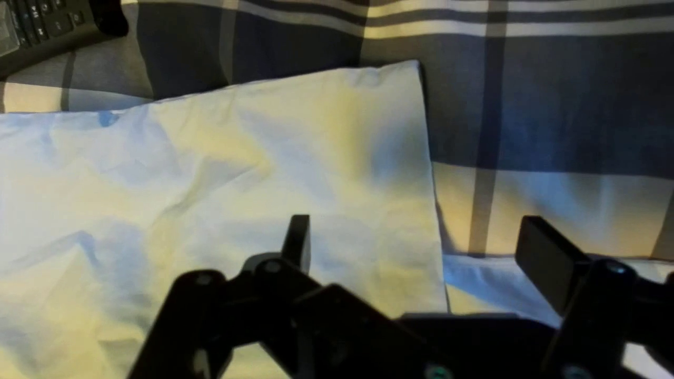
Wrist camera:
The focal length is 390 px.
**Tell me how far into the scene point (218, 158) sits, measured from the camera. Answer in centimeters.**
The depth is 23.0 cm.

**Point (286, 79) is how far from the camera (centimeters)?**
About 21.9 cm.

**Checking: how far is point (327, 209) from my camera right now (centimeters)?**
Around 21.3 cm.

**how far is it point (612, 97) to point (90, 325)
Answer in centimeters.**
About 30.6 cm, straight-line.

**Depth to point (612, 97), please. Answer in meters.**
It's about 0.167 m away.

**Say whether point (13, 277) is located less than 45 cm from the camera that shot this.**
yes

